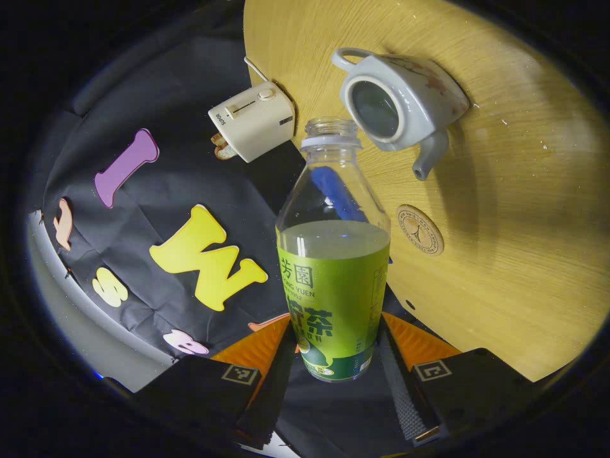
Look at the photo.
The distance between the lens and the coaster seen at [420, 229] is 31.7 centimetres.
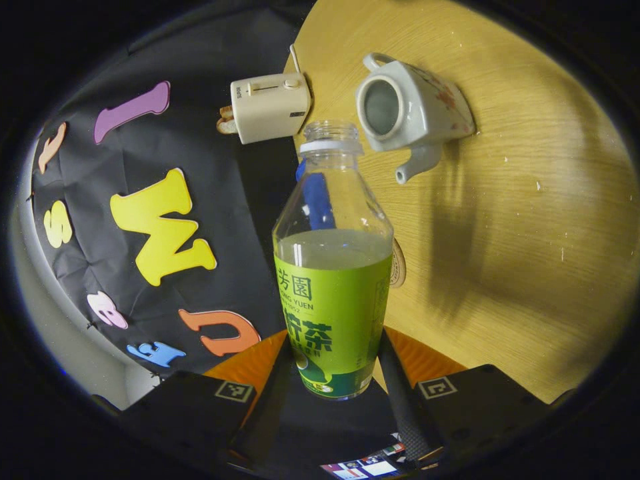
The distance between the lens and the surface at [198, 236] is 53.5 centimetres.
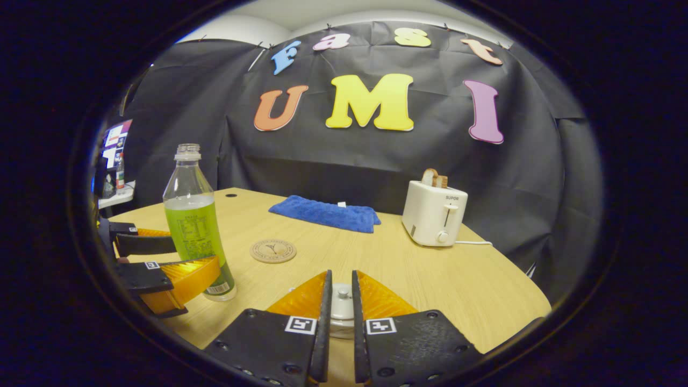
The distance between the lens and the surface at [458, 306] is 18.3 centimetres.
